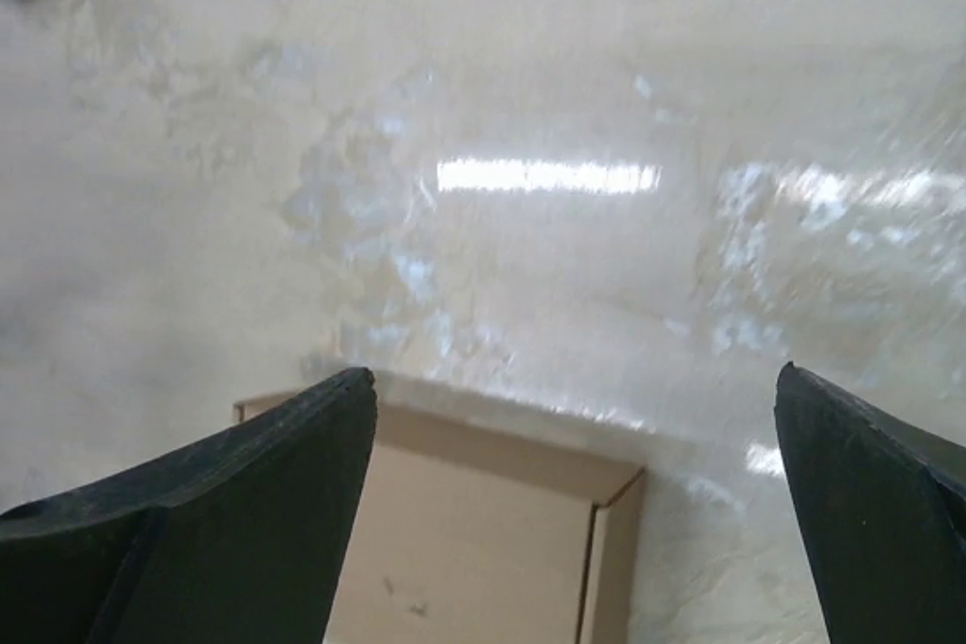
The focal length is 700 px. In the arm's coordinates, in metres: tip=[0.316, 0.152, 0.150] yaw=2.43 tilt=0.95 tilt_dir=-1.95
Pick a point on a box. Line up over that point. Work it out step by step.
Box: at (487, 576)
Going straight down, the gripper lands at: (720, 341)
Error right in the picture: about -0.079 m
Error up in the picture: about -0.089 m
Picture right, in the arm's axes = (cos(yaw), sin(yaw)) = (cos(2.43), sin(2.43)) = (-0.757, 0.653)
Picture up, in the arm's axes = (-sin(yaw), cos(yaw)) = (-0.653, -0.757)
Move = error right * picture right + error up * picture up = -0.079 * (-0.757, 0.653) + (-0.089) * (-0.653, -0.757) = (0.118, 0.016) m
Target = tip + move = (0.316, 0.152) + (0.118, 0.016) = (0.434, 0.168) m
Length of the move = sqrt(0.118^2 + 0.016^2) = 0.119 m
Lined up already (within 0.02 m)? 0.119 >= 0.02, so no
